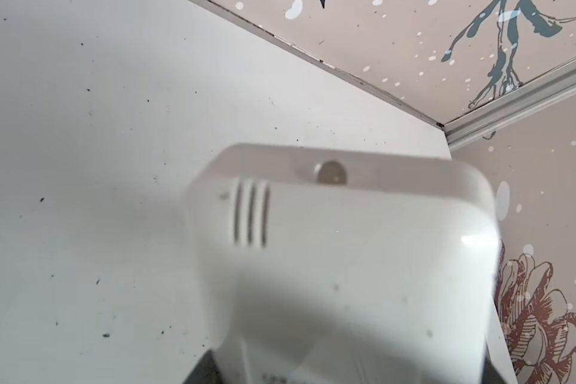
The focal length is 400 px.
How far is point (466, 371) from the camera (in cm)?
6.9
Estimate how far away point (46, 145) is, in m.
0.239
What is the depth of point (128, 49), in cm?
30.5
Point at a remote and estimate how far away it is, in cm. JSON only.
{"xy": [348, 258], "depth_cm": 6.4}
